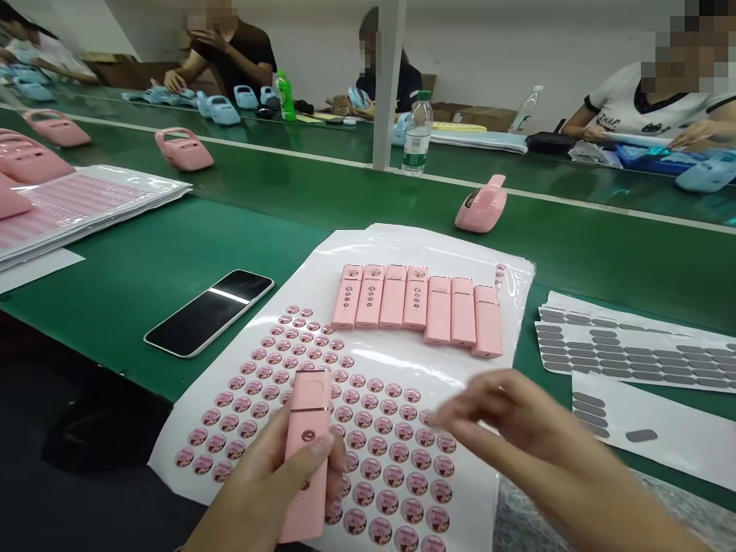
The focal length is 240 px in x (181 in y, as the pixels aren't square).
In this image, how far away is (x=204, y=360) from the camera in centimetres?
28.4

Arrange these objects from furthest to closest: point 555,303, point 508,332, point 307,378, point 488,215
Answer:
point 488,215 → point 555,303 → point 508,332 → point 307,378

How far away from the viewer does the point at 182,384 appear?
265 mm

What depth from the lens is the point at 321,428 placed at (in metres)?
0.170

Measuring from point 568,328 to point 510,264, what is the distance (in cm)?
14.5

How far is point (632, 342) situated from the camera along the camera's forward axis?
29.4 centimetres

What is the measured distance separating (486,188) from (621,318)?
332mm

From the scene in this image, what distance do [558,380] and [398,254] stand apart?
29.0cm

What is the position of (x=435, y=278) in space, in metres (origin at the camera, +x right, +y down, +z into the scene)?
(0.096, 0.004, 0.332)

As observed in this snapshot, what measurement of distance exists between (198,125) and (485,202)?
169.1cm

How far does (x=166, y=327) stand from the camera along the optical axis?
311 mm

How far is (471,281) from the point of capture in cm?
33.1

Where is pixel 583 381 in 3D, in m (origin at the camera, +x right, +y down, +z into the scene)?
(0.253, 0.164, 0.267)

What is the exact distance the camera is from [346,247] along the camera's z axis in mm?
396

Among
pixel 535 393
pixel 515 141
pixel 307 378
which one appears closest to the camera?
pixel 535 393

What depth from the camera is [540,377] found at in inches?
10.69

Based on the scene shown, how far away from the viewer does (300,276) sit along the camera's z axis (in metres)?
0.361

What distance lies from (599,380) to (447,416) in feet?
0.838

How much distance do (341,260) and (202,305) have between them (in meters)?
0.213

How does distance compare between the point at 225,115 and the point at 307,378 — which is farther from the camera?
the point at 225,115

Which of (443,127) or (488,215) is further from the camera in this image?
(443,127)

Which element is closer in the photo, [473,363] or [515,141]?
[473,363]

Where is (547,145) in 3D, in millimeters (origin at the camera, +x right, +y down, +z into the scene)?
(653, -627, 858)
